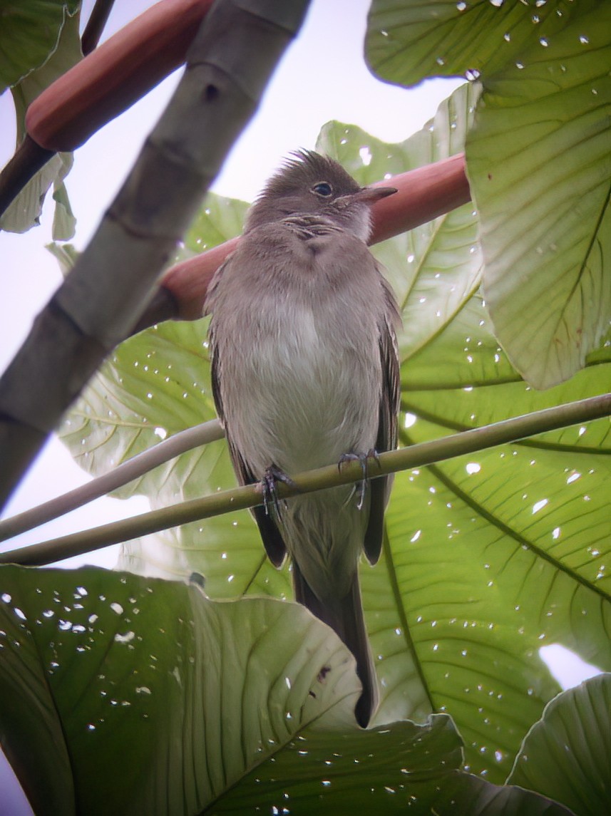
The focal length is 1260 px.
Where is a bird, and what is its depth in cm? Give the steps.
Pixel: (310, 382)
Edges: (294, 153), (359, 725)
Span in pixels = sqrt((359 - 294)^2 + (725 - 153)^2) = 576 px
Actual span: about 15.5 cm
Distance = focal length * actual span / span in pixels = 1260 * 15.5 / 576 = 33.9 cm
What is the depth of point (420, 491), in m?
0.326
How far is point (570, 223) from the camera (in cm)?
25.0
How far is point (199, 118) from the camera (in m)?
0.182
